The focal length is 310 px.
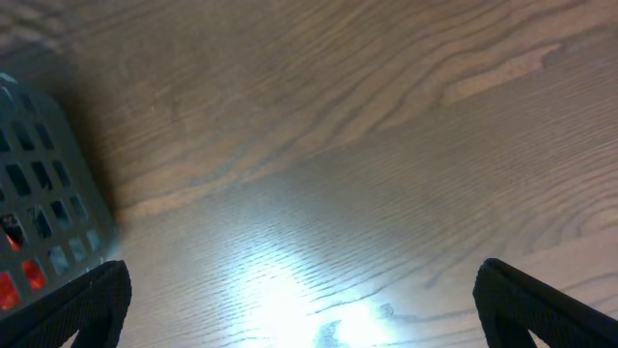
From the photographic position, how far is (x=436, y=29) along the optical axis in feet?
0.991

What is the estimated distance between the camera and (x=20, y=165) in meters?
0.242

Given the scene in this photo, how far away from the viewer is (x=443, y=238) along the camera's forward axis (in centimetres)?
33.1

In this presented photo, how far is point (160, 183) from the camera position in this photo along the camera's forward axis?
0.335 meters

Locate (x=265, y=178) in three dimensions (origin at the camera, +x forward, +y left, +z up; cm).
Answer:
(33.0, 4.3, -0.6)

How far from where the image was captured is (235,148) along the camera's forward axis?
1.072ft

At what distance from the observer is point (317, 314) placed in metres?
0.350

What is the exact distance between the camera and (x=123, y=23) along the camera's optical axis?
313 mm

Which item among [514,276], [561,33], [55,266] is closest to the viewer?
[514,276]

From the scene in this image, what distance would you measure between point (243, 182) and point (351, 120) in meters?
0.129

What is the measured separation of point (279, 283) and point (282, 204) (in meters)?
0.090

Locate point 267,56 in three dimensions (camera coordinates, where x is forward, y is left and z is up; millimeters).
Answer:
(312, 38, 116)

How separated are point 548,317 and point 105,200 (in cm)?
38.6

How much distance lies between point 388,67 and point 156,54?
0.234 metres

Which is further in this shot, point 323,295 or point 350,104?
point 323,295

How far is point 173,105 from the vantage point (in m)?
0.323

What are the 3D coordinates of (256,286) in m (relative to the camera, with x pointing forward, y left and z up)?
(0.348, 0.055, -0.127)

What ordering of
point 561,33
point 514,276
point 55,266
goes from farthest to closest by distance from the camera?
point 561,33, point 55,266, point 514,276

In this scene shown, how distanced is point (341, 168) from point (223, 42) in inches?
6.85

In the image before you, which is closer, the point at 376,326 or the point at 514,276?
the point at 514,276

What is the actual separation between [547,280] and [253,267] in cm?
31.8

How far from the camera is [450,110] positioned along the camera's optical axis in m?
0.313
